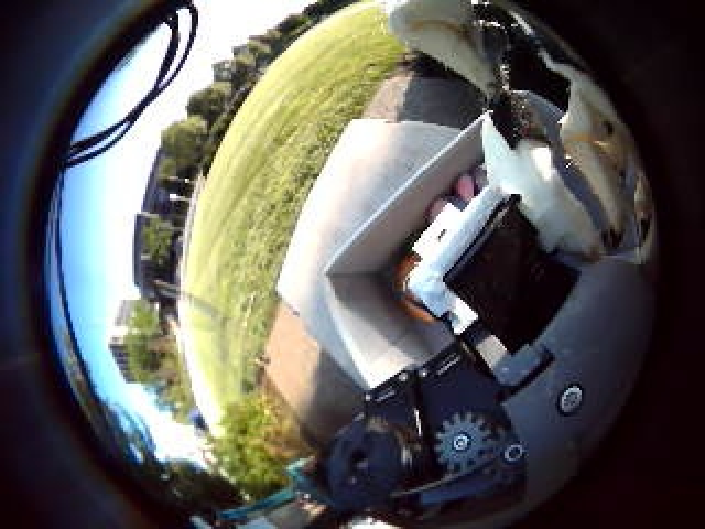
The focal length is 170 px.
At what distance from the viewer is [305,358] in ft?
4.018

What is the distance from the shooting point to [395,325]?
23.2cm

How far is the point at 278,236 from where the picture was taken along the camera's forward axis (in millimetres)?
1495

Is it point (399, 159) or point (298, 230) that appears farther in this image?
point (298, 230)

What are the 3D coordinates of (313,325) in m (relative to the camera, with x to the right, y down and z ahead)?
(-0.100, 0.174, 0.431)

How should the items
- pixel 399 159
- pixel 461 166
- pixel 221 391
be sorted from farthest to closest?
pixel 221 391 > pixel 399 159 > pixel 461 166

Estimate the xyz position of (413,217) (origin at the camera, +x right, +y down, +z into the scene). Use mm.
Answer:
(72, -50, 185)

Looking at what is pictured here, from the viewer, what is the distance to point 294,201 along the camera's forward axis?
4.592ft

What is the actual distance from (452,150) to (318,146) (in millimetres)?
1527

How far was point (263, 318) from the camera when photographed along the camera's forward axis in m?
1.593

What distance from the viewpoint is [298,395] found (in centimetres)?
127.5

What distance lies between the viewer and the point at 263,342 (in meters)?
1.596

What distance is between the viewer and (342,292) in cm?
20.0

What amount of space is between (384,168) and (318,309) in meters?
0.372

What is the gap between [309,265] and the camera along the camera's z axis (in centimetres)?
44.4

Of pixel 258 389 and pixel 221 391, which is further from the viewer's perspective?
pixel 221 391

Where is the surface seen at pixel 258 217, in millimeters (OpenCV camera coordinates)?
(-1101, -519, 1818)

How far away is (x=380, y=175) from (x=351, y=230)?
13.6 centimetres

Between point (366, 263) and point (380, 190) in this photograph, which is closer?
point (366, 263)

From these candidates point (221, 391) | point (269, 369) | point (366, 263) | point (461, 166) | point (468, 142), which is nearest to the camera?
point (468, 142)

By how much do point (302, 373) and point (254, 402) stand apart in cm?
96.0

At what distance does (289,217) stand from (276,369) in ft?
5.078

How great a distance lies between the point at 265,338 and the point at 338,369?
0.987 meters
